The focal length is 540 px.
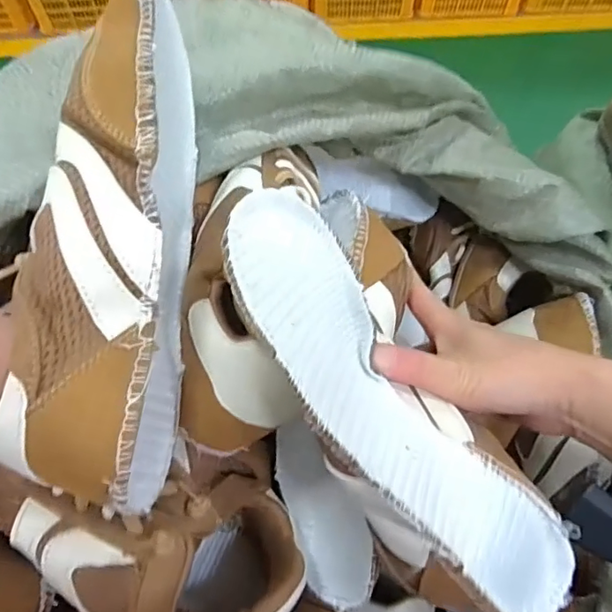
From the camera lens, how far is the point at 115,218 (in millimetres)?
215

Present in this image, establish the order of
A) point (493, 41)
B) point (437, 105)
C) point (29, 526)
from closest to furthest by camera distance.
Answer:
point (29, 526) < point (437, 105) < point (493, 41)

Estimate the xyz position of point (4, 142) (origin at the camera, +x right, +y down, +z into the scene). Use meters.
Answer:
(-0.170, -0.092, 0.304)

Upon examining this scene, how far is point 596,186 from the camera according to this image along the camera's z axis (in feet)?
1.595

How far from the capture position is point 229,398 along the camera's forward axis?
10.00 inches

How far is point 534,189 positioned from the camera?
1.346ft

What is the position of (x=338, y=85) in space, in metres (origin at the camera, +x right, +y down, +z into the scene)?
(0.020, -0.136, 0.339)

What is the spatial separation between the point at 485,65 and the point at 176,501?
8.262 feet

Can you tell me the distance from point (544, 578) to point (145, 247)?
0.238m

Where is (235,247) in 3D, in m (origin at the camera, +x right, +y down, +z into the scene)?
(-0.030, -0.025, 0.229)

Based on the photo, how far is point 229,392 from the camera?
0.253m

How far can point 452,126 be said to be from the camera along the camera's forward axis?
16.88 inches

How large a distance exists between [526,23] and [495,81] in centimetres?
23.6

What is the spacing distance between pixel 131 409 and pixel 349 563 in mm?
160

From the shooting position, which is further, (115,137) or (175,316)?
(175,316)

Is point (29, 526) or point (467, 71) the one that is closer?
point (29, 526)

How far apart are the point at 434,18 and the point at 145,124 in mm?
2407

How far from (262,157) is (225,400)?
0.144m

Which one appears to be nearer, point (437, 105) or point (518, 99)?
point (437, 105)

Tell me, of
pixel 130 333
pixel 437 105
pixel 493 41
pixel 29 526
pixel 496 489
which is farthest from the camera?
pixel 493 41

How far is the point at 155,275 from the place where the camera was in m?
0.218

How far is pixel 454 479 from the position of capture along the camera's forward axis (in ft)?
0.824

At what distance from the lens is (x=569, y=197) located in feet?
1.348
